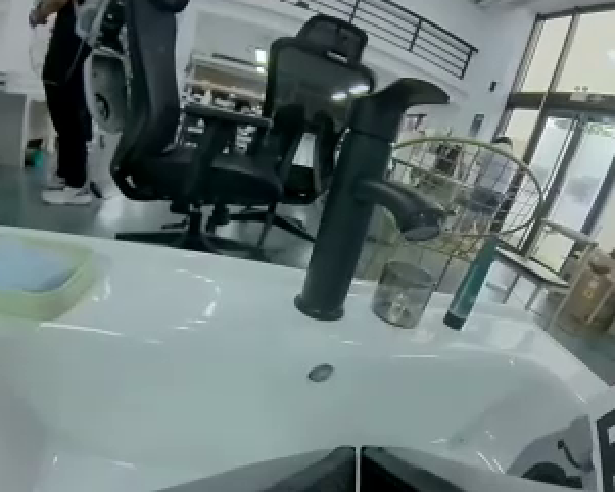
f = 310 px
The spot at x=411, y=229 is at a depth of 0.17 m.
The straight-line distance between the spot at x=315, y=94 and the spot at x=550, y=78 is 4.92 m.
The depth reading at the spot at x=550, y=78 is 3.80 m.
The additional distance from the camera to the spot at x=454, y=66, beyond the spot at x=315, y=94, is 3.87 m.
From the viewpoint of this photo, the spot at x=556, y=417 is 0.22 m away.
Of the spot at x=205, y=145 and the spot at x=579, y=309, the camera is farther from the spot at x=579, y=309.
